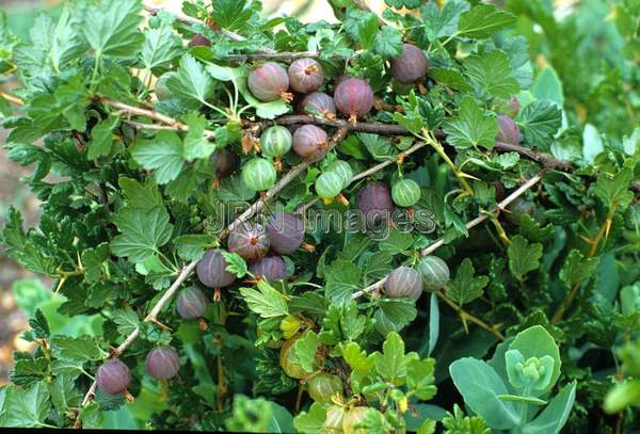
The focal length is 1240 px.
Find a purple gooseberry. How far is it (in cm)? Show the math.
Location: (269, 82)
Edge pixels: (249, 73), (290, 94)
Size in the image = √((290 − 249)² + (94 − 73)²) = 46 px
Real size ≈ 2.2 cm
Distance = focal length × real size / size in the image = 1240 × 2.2 / 46 = 59.3 cm
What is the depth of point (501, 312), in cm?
70.7
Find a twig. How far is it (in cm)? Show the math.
Location: (468, 227)
Edge pixels: (353, 298), (541, 176)
Size in the image = √((541 − 353)² + (298 − 176)²) = 224 px
Real size ≈ 11.7 cm
Distance = focal length × real size / size in the image = 1240 × 11.7 / 224 = 64.8 cm
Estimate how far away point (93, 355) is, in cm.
60.7
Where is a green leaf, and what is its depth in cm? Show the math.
Location: (141, 232)
Edge pixels: (112, 251), (168, 214)
Size in the image = √((168 − 112)² + (251 − 214)²) = 67 px
Real size ≈ 3.3 cm
Distance = focal length × real size / size in the image = 1240 × 3.3 / 67 = 61.1 cm
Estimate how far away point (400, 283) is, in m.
0.608
